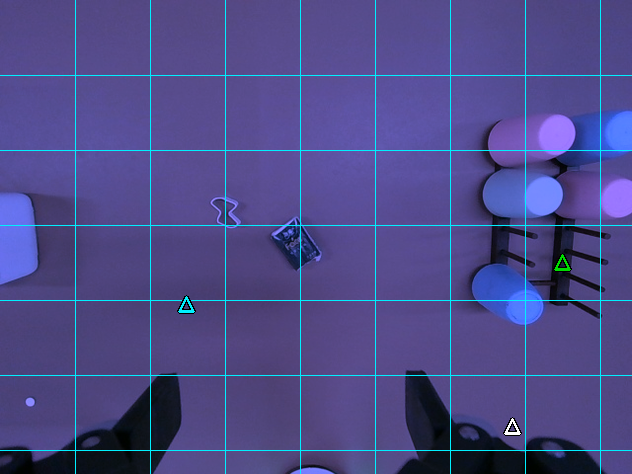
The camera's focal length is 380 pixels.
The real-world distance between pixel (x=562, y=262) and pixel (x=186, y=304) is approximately 65.3 cm.
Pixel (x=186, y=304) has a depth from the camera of 67.2 cm.
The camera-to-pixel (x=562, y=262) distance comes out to 64.4 cm.
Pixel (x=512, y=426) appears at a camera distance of 70.2 cm.
